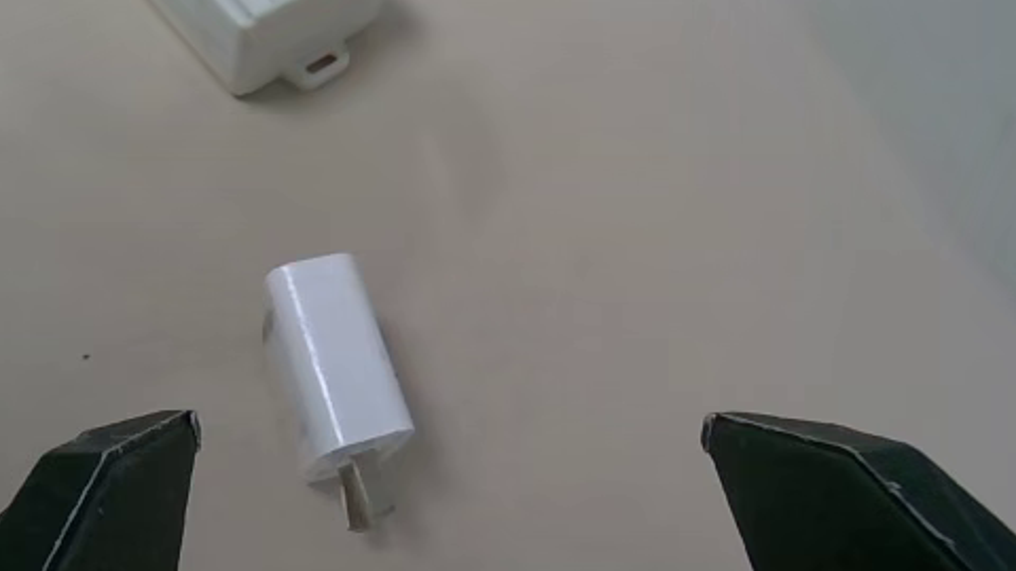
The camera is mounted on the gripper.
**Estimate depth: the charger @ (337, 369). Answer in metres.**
About 0.195 m

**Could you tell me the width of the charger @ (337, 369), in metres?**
About 0.028 m

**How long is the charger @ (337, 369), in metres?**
About 0.066 m

